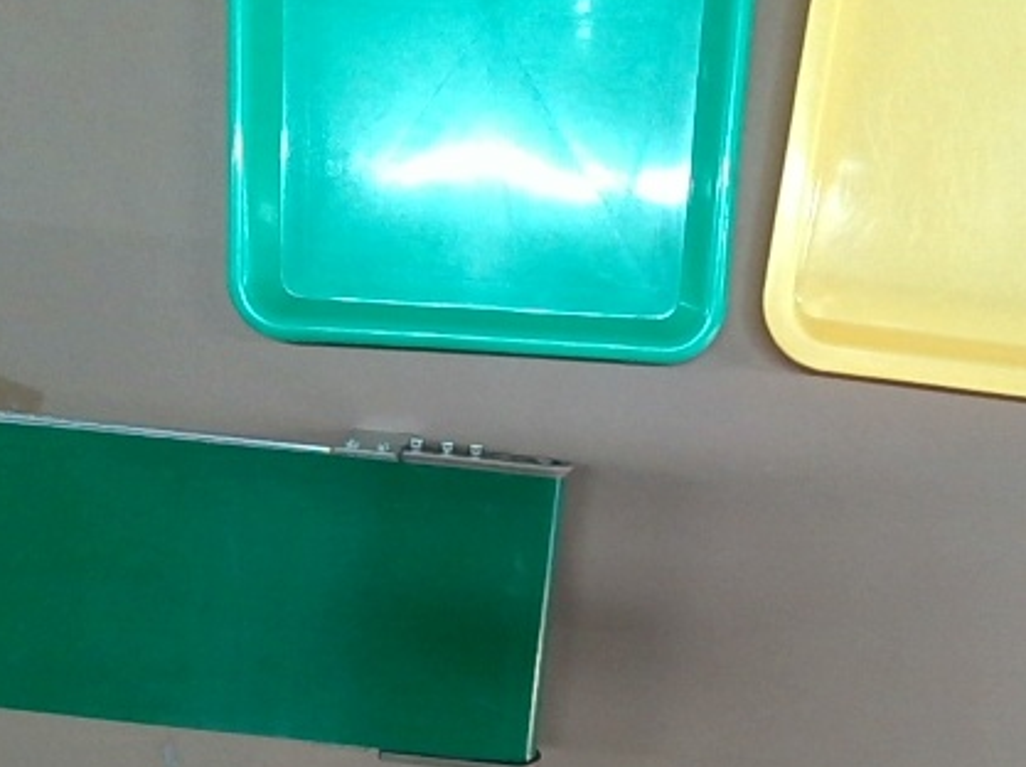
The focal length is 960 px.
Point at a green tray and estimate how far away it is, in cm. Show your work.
Location: (493, 84)
Opposite edges: (232, 127), (739, 127)
Size in pixels = 739 - 232 = 507 px
True size: about 25.0 cm
Distance = focal length * true size / size in pixels = 960 * 25.0 / 507 = 47.3 cm
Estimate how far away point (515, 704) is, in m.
0.482
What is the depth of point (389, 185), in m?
0.495
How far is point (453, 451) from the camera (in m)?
0.469
